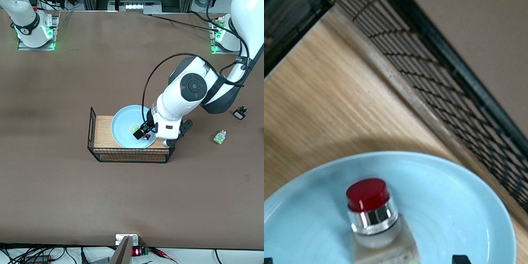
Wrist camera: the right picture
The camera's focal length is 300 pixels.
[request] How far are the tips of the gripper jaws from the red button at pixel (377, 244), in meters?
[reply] 0.012
